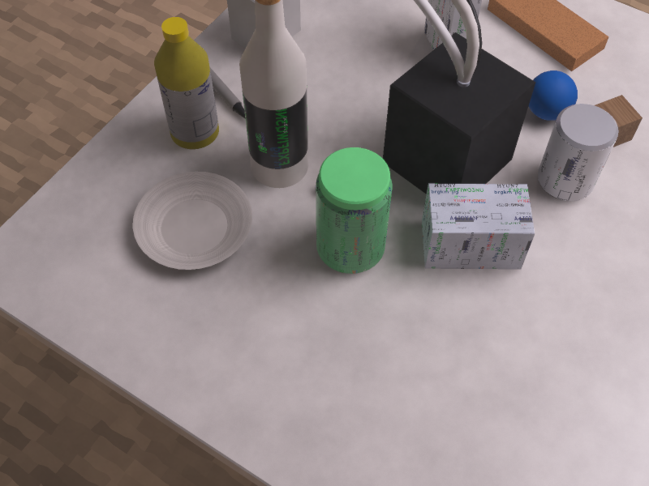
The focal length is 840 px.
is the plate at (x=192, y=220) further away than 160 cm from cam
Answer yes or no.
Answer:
no
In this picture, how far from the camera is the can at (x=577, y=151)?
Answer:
about 99.1 cm
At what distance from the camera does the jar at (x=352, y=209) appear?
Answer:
about 90.0 cm
